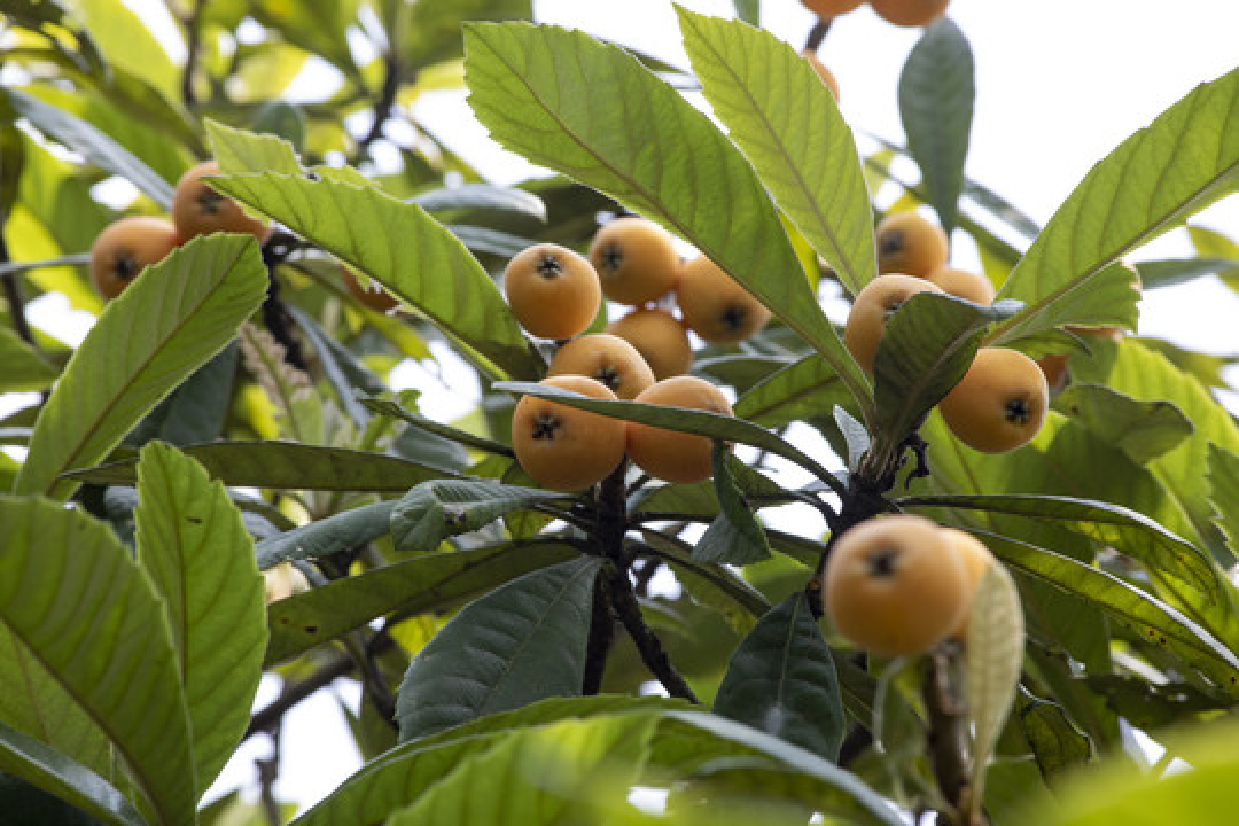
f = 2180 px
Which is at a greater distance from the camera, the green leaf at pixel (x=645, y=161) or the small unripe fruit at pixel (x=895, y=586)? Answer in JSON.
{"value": "green leaf"}
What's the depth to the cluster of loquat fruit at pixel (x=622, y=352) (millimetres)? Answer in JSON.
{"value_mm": 770}
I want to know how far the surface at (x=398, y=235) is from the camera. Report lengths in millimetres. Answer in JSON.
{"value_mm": 733}
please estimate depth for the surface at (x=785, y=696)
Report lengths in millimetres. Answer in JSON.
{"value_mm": 665}
